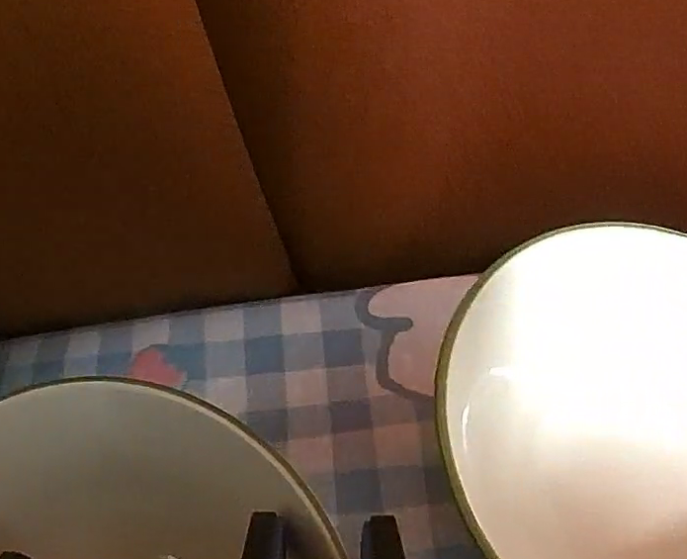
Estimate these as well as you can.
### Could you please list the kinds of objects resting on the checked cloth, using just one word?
Bowls

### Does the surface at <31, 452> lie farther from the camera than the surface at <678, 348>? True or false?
False.

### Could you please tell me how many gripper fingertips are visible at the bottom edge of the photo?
There are two gripper fingertips visible.

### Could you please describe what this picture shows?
Round white dishes with greenish rims sit on a blue and pink checked cloth in front of a brown surface, with the dark tips of a gripper at the bottom edge.

